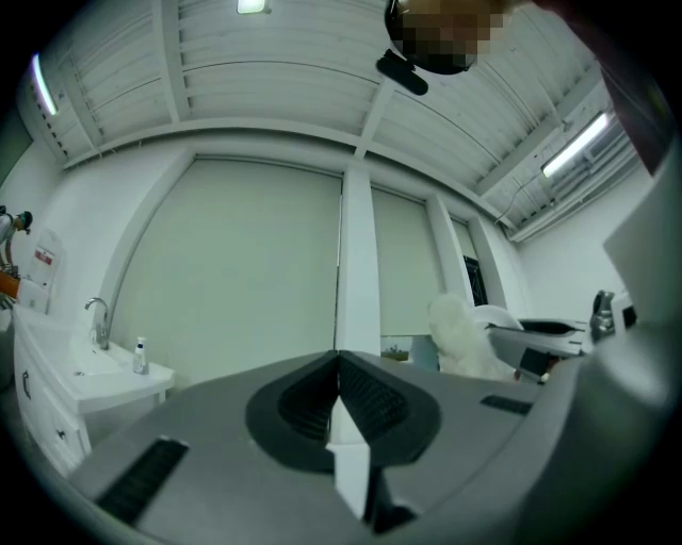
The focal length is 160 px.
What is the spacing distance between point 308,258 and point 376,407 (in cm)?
110.7

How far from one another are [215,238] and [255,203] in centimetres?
43.8

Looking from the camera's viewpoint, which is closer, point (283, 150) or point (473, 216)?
point (283, 150)

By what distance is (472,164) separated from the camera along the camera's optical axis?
1.567 m

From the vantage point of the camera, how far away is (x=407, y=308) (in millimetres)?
1218

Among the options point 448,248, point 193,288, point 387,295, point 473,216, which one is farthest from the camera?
point 473,216

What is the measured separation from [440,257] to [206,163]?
2.721 m

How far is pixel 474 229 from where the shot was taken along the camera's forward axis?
2.050 meters

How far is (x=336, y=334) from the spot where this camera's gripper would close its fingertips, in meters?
0.904

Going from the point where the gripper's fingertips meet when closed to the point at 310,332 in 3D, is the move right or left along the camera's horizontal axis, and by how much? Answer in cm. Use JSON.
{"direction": "left", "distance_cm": 19.3}

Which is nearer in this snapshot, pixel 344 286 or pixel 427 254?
pixel 344 286

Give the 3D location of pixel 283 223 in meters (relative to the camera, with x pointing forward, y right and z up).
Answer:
(1.191, -0.449, 0.394)

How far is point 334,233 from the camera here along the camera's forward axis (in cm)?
130.0

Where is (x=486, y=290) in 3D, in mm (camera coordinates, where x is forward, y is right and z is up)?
(1753, 1976, -231)

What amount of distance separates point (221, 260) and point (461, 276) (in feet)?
6.416

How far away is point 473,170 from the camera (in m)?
1.643

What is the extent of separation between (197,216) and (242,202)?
379 millimetres

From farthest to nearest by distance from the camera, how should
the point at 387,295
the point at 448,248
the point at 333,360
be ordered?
the point at 448,248 > the point at 387,295 > the point at 333,360

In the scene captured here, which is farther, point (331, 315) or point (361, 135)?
point (361, 135)

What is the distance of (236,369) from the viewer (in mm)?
705

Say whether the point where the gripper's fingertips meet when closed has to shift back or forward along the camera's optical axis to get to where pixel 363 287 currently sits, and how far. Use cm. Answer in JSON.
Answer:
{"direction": "forward", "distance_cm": 87.6}

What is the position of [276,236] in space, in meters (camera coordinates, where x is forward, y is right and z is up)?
(1.122, -0.477, 0.268)

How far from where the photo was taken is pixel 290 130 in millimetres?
1257

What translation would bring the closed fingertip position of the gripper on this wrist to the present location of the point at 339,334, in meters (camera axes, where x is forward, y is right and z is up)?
(0.796, -0.019, -0.308)

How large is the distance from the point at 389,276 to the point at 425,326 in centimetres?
51.7

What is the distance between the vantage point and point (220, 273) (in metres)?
0.887

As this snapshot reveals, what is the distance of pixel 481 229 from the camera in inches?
76.67
